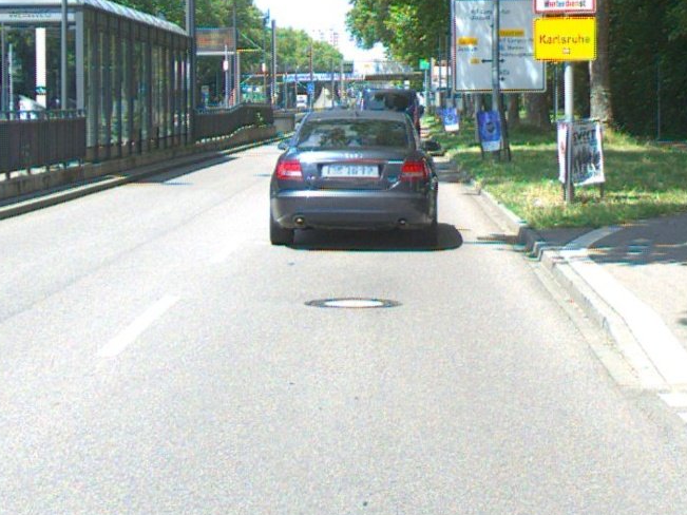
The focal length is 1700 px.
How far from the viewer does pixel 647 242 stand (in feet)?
57.9

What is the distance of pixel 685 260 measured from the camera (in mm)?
15596

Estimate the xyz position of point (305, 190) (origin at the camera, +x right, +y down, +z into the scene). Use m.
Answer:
(-0.39, -0.66, 17.51)

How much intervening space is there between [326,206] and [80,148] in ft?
45.7

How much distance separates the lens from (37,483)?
22.9 ft

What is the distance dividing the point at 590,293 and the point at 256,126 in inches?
2128

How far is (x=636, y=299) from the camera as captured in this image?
12.9 meters

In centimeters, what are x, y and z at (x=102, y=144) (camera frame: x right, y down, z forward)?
(-463, -209, 3289)

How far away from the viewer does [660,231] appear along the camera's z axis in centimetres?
1900

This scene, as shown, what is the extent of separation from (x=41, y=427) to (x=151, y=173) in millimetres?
26855

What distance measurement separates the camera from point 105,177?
31.0m

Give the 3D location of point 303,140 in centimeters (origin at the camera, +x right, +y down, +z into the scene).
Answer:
(-41, -116, 1767)

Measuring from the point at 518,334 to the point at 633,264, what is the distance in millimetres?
3779

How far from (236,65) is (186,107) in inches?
653

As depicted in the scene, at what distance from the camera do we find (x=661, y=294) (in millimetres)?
13130

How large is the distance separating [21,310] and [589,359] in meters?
4.34

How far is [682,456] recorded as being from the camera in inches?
299

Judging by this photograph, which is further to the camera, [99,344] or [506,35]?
[506,35]

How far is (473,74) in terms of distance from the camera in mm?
59501
